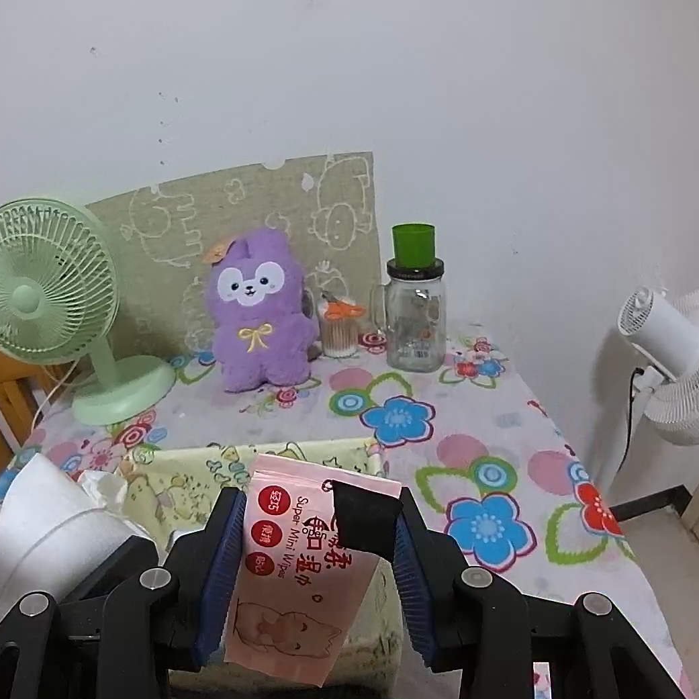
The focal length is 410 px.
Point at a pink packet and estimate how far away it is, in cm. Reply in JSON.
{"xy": [301, 587], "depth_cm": 10.8}
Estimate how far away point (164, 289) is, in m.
0.618
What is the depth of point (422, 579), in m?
0.079
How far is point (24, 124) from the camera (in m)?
0.437
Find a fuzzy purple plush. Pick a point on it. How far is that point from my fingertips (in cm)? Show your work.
Where the fingertips would meet: pixel (317, 508), depth ~ 12.9 cm
Fuzzy purple plush: pixel (263, 333), depth ~ 52.0 cm
Ahead = object depth - fingertip depth = 52.0 - 12.9 = 39.1 cm
Right of the fingertips ~ -6.6 cm
Down from the fingertips ~ -11.5 cm
Distance = sqrt(ahead**2 + right**2 + down**2) = sqrt(39.1**2 + (-6.6)**2 + (-11.5)**2) = 41.3 cm
